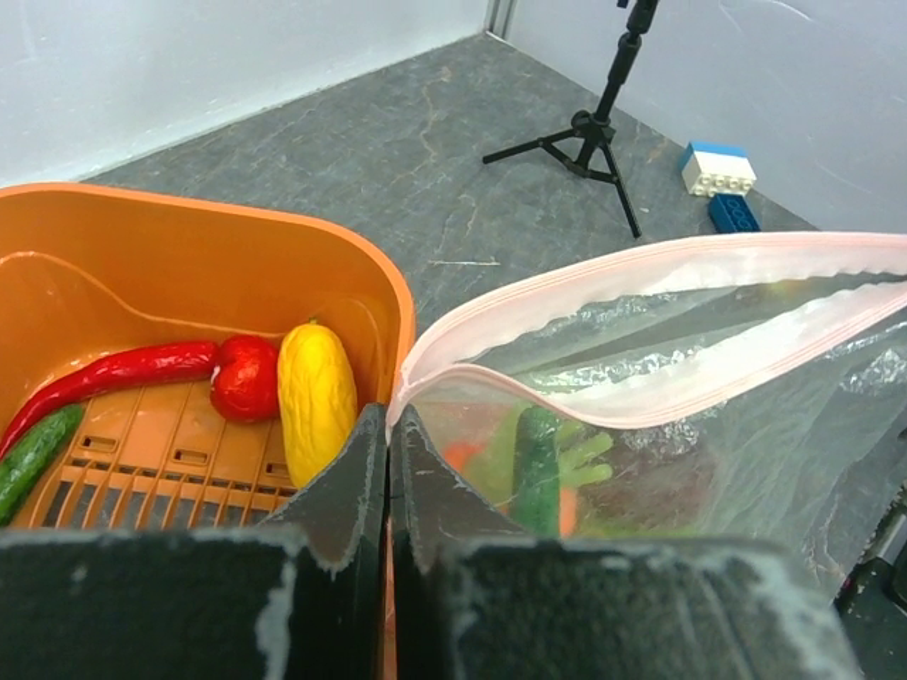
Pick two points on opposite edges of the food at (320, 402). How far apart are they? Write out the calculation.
Actual size ≈ 4.6 cm
Edges: (281, 407), (356, 399)
Size in the image = √((356 - 281)² + (407 - 399)²) = 75 px
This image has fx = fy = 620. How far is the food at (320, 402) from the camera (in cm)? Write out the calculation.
Depth = focal length · actual size / size in the image = 620 · 4.6 / 75 = 38.0 cm
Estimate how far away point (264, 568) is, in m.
0.034
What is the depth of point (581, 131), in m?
0.642
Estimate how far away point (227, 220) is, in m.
0.360
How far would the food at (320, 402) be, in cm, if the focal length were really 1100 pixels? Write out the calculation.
Depth = focal length · actual size / size in the image = 1100 · 4.6 / 75 = 67.5 cm
